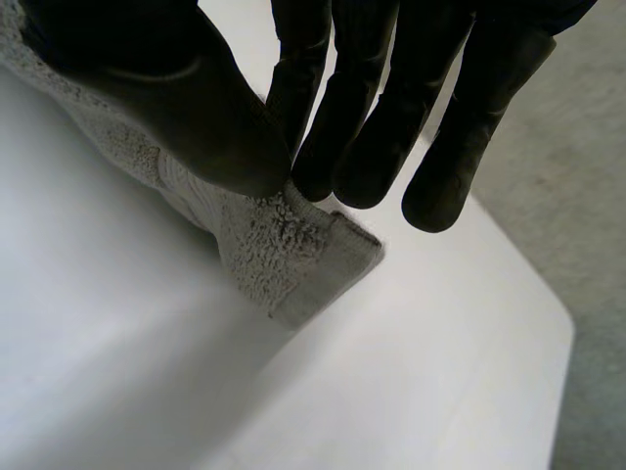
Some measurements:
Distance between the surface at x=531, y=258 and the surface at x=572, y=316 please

12.7 cm.

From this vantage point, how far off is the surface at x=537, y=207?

68.7 cm.

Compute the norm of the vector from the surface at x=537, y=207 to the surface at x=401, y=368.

47.8 cm.

